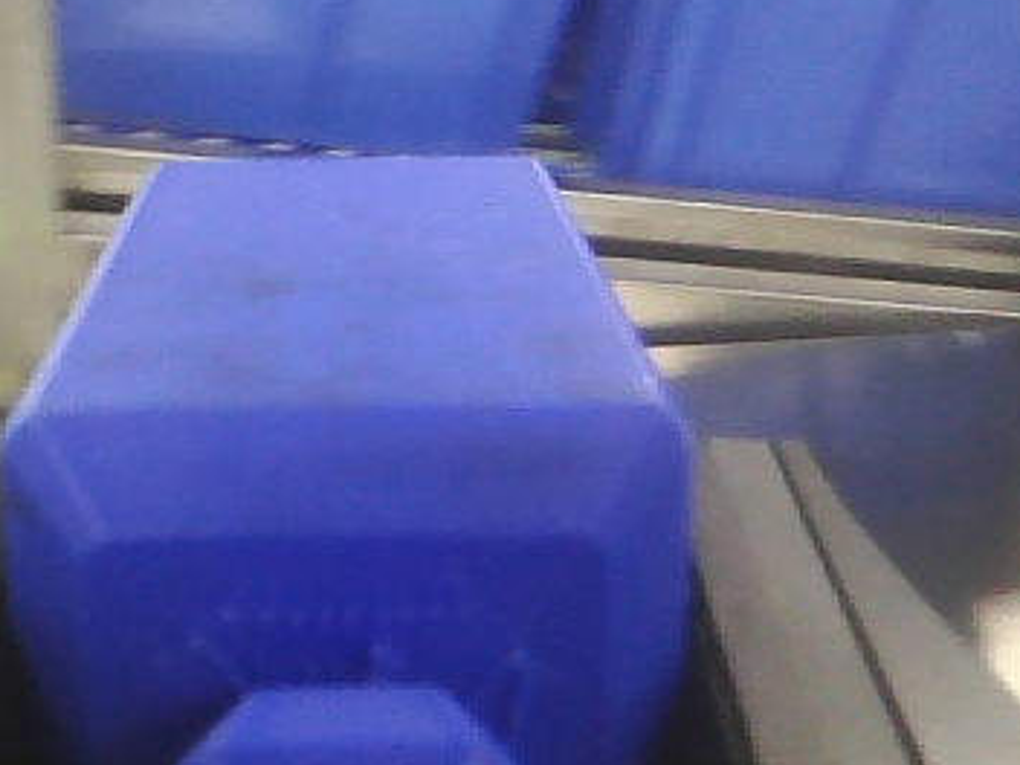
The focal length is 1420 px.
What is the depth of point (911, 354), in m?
0.714
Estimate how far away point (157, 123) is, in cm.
75.9
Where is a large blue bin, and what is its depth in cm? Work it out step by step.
Pixel: (381, 546)
Edge pixels: (7, 566), (688, 566)
Span in pixels = 688 - 7 = 681 px
True span ~ 4.3 cm
Distance = focal length * true span / span in pixels = 1420 * 4.3 / 681 = 9.0 cm
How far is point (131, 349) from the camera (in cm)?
9.6
